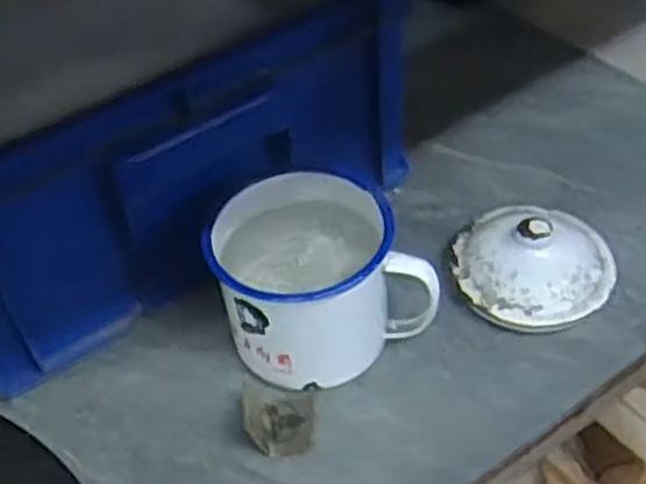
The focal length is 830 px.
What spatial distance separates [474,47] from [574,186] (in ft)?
0.632

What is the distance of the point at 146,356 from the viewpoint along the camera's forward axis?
540 mm

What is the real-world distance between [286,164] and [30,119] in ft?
0.514

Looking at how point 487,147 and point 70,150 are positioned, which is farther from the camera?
point 487,147

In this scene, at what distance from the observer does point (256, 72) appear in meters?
0.490

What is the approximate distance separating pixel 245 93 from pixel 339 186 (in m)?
0.079

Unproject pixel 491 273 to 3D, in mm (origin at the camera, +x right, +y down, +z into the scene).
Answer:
(107, 20, 530)

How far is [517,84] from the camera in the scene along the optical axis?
718mm

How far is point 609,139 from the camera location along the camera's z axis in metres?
0.656

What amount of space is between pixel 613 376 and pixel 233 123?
27.4 cm

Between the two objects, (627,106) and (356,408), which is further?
(627,106)

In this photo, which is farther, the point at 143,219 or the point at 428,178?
the point at 428,178

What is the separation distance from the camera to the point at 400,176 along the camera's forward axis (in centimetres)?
63.7

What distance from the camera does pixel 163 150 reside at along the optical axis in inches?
18.62

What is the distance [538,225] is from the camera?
0.526 m

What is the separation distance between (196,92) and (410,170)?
0.740 ft

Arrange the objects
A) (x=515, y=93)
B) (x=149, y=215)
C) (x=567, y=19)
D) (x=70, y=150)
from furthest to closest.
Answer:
(x=567, y=19) → (x=515, y=93) → (x=149, y=215) → (x=70, y=150)

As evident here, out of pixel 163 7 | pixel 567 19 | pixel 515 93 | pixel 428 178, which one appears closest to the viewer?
pixel 163 7

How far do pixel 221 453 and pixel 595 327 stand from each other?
0.244 metres

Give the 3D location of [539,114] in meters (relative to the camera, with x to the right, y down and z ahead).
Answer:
(0.177, -0.104, 0.684)

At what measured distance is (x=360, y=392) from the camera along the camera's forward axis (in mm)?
502

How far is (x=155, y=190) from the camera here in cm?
48.7

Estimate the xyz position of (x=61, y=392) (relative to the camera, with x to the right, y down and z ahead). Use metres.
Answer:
(-0.164, 0.094, 0.515)
